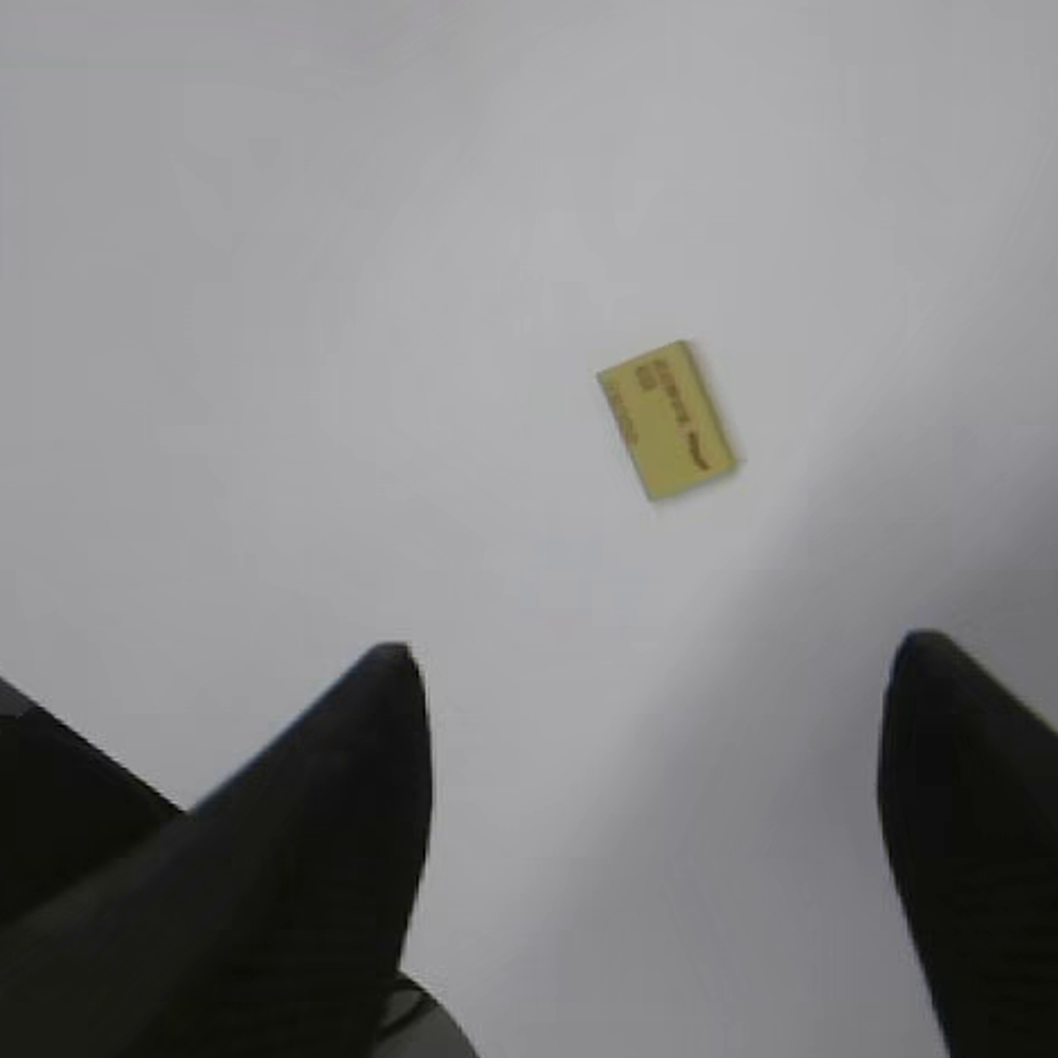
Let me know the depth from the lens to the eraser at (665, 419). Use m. Roughly 0.240 metres.
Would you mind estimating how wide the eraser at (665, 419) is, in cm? Roughly 2.1 centimetres.
